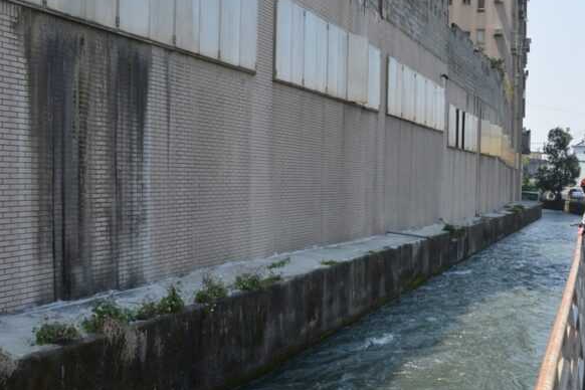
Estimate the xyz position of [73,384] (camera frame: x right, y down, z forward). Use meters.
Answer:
(-2.03, 1.77, 7.20)

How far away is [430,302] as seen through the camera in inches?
707

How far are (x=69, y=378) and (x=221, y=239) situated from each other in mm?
6399

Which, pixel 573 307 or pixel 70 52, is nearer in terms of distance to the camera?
pixel 573 307

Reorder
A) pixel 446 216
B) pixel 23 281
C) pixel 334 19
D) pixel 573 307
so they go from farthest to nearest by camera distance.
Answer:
pixel 446 216
pixel 334 19
pixel 23 281
pixel 573 307

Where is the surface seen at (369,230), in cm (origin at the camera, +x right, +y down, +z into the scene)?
(220, 102, 2135)

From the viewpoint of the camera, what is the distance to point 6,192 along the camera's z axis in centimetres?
842

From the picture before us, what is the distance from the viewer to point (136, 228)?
35.6 ft

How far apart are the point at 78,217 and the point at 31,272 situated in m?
1.06

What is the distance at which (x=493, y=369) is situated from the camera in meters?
11.0

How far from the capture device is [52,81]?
30.2 ft

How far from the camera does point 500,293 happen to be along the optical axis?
18741 millimetres

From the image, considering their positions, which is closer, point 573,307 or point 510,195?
point 573,307

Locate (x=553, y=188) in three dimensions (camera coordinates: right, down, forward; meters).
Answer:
(27.45, -0.70, 77.44)

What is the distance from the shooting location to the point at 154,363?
8.51m

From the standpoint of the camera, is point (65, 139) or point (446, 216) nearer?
point (65, 139)

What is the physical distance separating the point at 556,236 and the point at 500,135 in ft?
34.9

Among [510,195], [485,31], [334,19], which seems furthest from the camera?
[485,31]

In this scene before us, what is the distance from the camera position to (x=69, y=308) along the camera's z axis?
358 inches

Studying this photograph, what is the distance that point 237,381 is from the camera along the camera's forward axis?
10.5 m

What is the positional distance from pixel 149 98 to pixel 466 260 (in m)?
18.6

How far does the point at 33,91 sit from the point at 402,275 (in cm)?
1219

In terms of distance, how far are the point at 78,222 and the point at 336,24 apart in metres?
10.7
